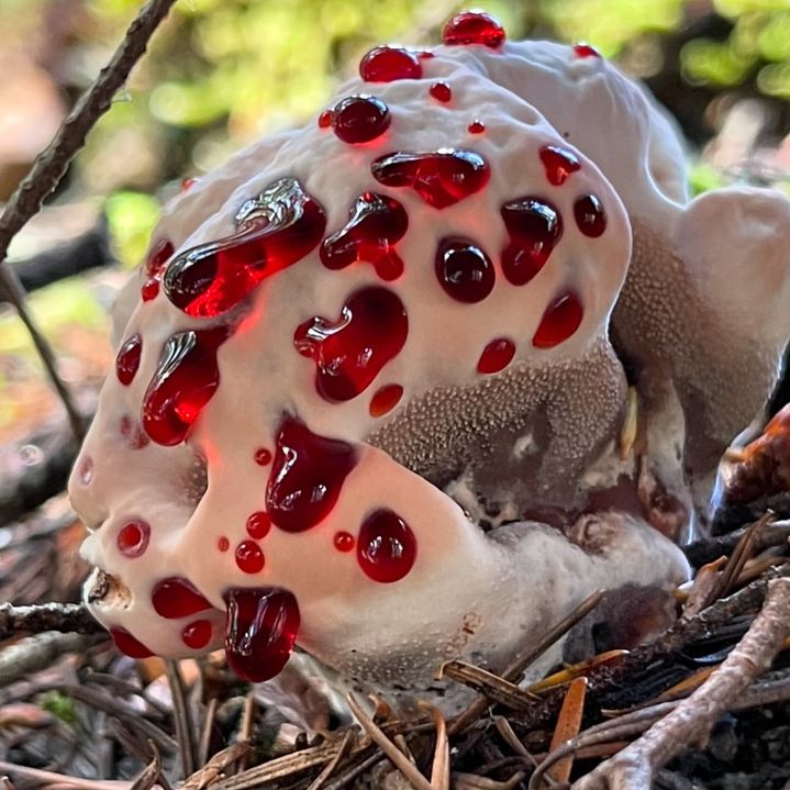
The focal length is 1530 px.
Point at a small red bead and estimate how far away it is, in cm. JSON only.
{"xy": [386, 547], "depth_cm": 10.2}
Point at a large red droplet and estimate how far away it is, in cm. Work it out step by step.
Location: (246, 251)
Opposite edges: (175, 304), (315, 201)
Size in the image = sqrt((315 - 175)^2 + (304 - 201)^2) = 174 px
Physical size: about 1.2 cm
Depth = focal length * physical size / size in the image = 1530 * 1.2 / 174 = 10.6 cm
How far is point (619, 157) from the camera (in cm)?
11.6
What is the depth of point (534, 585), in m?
0.108
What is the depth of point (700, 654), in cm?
10.9
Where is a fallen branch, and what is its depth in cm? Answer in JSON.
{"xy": [670, 735], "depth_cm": 9.0}
